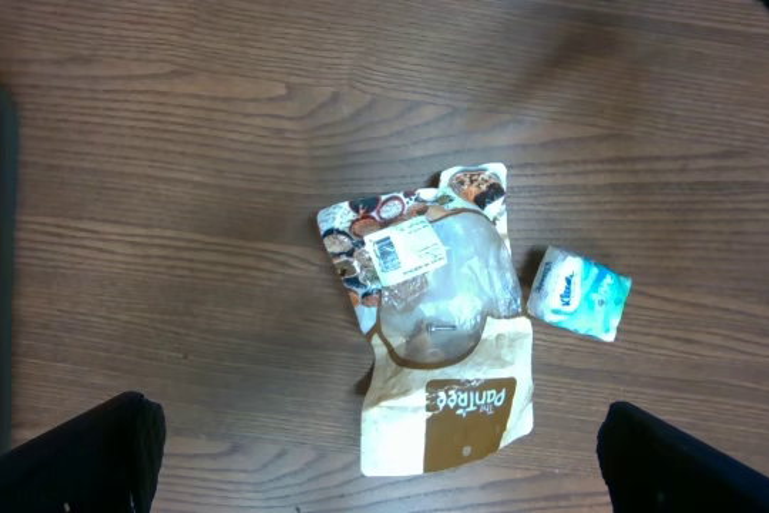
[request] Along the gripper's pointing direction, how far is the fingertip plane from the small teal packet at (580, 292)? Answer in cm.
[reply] I'd say 21.8 cm.
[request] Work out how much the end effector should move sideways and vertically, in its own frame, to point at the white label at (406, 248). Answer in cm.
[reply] Shift 1.9 cm to the right and 6.2 cm down.
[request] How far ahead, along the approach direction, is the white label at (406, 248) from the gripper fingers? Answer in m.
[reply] About 0.216 m.
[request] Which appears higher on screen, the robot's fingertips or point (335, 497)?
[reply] The robot's fingertips are higher in the image.
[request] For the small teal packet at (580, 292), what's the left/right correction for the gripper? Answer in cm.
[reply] 14.6 cm to the right.
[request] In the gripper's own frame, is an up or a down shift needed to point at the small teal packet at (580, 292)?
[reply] Move the gripper down.
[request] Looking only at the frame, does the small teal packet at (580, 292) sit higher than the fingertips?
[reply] Yes.
